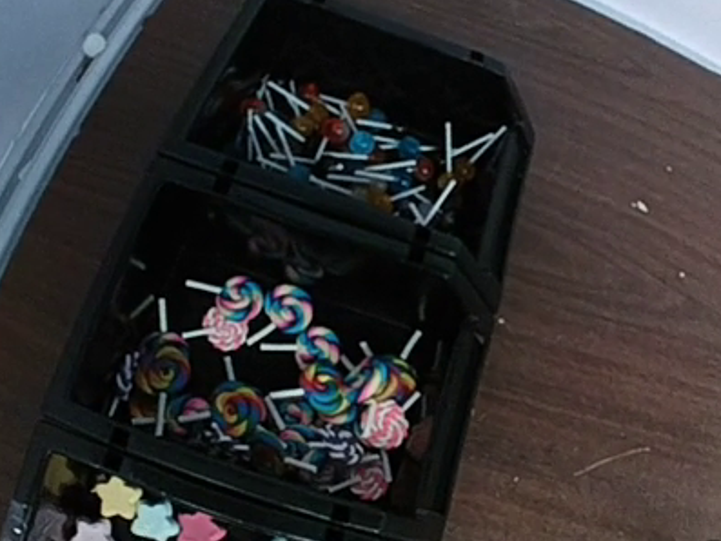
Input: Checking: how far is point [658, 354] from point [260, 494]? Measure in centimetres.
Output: 26.7
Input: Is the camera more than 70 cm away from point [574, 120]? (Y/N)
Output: N
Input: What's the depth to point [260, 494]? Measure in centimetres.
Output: 21.7
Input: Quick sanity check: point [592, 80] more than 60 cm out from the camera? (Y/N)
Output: N
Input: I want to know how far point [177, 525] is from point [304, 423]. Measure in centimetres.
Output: 8.0
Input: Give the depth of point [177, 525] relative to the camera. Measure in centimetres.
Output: 26.5
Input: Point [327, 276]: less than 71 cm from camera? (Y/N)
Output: Y
